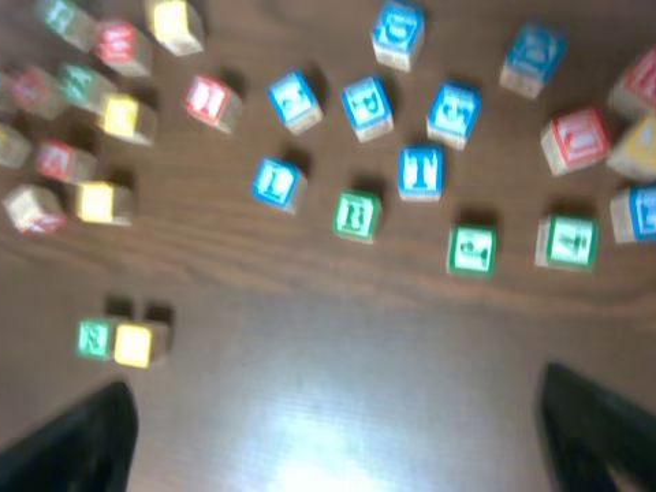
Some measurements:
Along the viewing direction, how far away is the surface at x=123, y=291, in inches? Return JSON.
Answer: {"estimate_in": 15.8}
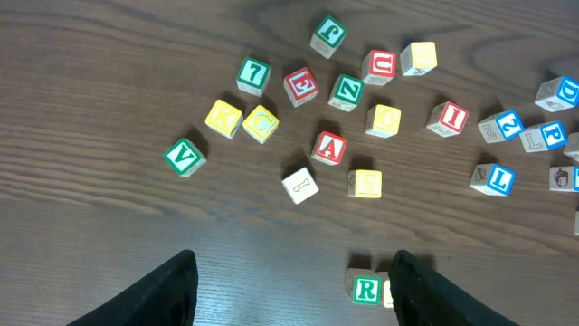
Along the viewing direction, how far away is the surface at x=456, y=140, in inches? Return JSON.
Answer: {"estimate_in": 14.7}
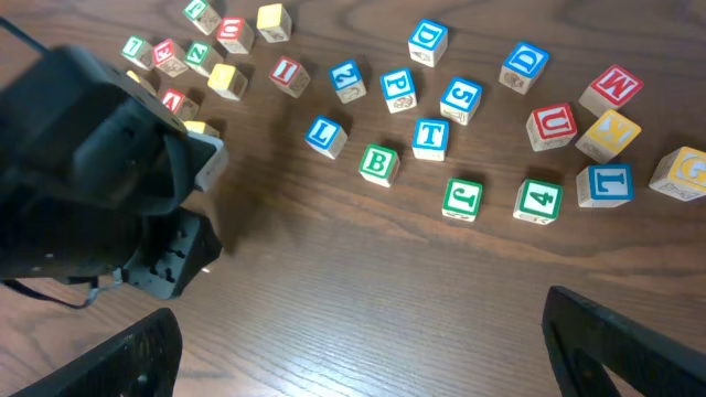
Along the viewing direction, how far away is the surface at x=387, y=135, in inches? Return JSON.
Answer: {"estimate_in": 15.1}
